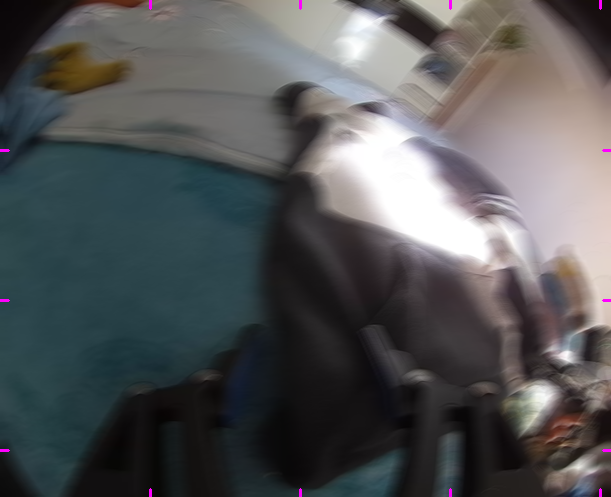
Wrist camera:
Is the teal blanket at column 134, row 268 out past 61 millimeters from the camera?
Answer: Yes.
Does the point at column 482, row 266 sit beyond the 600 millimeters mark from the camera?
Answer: No.
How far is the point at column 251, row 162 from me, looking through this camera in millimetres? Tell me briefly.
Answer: The depth is 172 millimeters.
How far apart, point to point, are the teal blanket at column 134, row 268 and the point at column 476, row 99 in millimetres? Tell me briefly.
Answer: Around 4027 millimeters.
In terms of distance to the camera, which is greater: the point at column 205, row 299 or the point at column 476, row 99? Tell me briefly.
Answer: It's the point at column 476, row 99.
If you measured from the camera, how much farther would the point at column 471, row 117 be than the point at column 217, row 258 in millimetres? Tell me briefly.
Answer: Something like 2073 millimeters.
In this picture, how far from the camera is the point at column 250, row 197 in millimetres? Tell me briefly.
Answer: Looks like 166 millimeters.
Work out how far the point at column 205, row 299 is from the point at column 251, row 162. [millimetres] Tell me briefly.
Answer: 118 millimeters
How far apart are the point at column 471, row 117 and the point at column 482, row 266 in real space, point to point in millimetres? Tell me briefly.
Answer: It comes to 3557 millimeters.
